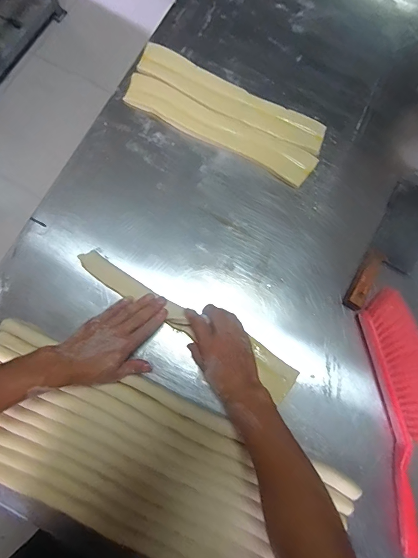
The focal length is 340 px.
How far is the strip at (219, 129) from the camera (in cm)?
67.7
